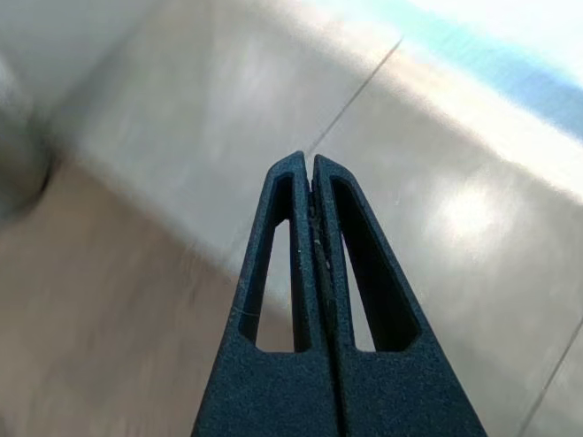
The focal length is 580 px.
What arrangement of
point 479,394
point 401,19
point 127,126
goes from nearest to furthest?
1. point 401,19
2. point 479,394
3. point 127,126

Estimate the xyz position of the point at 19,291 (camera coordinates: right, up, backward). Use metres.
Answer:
(-0.519, -0.139, -1.070)

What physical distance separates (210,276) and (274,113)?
13.88 inches

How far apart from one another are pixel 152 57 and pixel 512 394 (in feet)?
3.12

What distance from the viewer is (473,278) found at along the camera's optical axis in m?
1.04

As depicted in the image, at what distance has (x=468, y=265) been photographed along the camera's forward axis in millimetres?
1045

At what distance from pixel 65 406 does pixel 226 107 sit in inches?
25.42

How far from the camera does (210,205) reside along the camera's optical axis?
1114mm

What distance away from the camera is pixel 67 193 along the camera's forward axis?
112.8 cm

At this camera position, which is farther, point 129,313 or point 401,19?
point 129,313

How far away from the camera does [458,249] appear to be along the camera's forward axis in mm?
1055

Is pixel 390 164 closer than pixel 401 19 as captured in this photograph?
No

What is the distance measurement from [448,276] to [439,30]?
2.584 feet

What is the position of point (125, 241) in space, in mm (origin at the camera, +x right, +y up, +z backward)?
(-323, -43, -1096)

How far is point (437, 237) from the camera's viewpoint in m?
1.06

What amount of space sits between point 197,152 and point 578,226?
722 millimetres

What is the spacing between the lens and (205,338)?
1.04m

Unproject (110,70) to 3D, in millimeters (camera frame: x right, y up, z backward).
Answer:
(-392, 320, -1209)

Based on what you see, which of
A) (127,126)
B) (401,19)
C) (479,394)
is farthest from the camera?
(127,126)

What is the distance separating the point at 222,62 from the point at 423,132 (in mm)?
439

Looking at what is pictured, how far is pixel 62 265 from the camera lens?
1084 millimetres

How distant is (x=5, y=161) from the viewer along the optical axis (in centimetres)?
98.7
